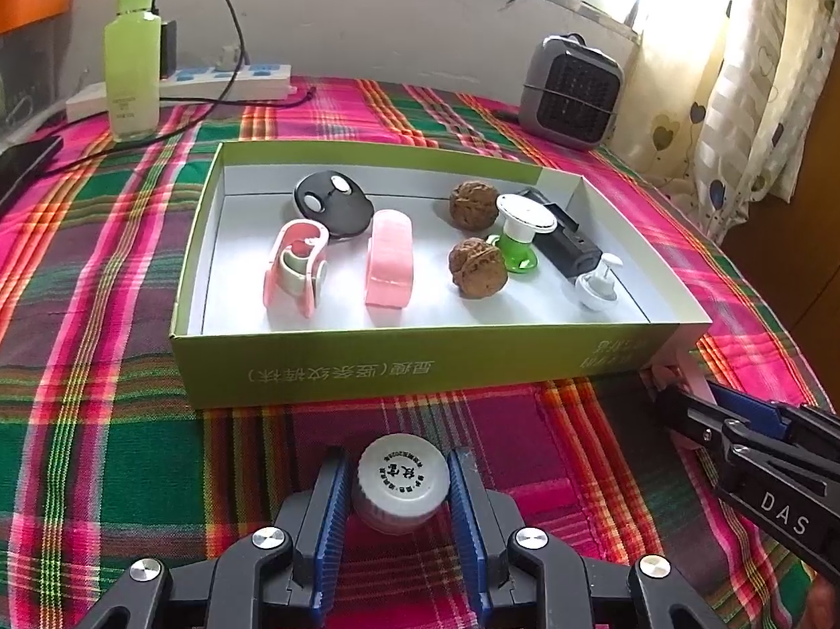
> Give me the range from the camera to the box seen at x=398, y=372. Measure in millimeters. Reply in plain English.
The box seen at x=398, y=372 sits 135 millimeters from the camera.
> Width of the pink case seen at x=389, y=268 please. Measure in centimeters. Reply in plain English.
The estimated width of the pink case seen at x=389, y=268 is 1.8 centimeters.
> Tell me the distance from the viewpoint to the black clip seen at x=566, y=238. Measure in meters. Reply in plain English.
The black clip seen at x=566, y=238 is at a depth of 0.217 meters.
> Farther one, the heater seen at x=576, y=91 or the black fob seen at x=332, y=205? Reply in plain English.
In terms of distance to the camera, between the heater seen at x=576, y=91 and the black fob seen at x=332, y=205 the larger belongs to the heater.
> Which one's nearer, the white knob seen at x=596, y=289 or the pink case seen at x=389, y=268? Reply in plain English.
When the white knob seen at x=596, y=289 and the pink case seen at x=389, y=268 are compared by distance to the camera, the closer is the pink case.
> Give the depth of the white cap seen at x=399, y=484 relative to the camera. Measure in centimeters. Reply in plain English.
Seen from the camera, the white cap seen at x=399, y=484 lies at a depth of 11.0 centimeters.
